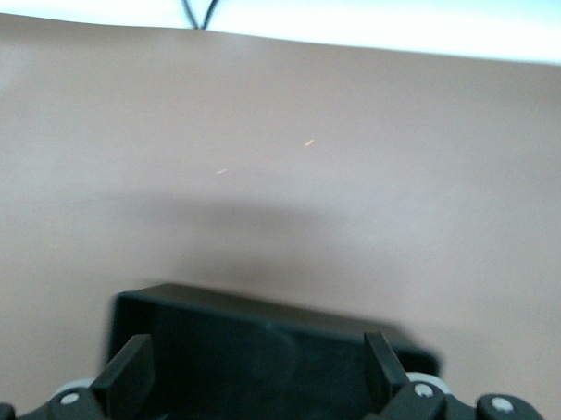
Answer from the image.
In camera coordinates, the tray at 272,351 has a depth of 41 cm.
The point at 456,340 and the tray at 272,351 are 22 cm apart.
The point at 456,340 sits 42 cm from the camera.
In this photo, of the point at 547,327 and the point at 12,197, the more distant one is the point at 12,197.
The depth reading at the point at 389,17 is 43 cm.
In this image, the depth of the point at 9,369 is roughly 47 cm.
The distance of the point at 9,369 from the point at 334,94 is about 55 cm.
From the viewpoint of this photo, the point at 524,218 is 41 cm away.
